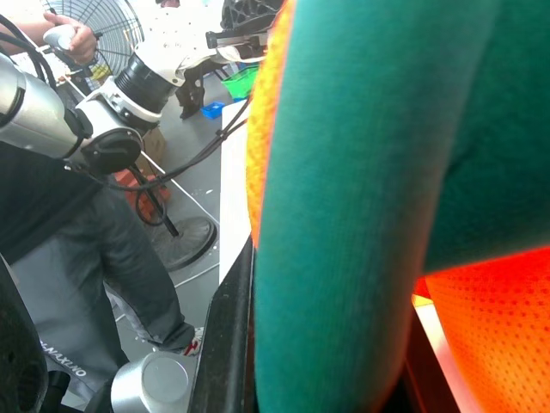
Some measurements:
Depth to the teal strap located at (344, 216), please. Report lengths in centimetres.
That's 4.8 cm.
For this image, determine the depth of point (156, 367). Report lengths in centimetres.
The camera is 37.5 cm from point (156, 367).
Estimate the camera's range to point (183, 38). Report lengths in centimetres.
Approximately 30.8 cm.
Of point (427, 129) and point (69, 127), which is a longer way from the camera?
Point (69, 127) is more distant.
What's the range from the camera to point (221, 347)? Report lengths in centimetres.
It's about 6.1 cm away.
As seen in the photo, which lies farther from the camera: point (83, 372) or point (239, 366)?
Point (83, 372), by depth.
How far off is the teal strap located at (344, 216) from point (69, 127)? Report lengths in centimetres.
approx 33.9 cm
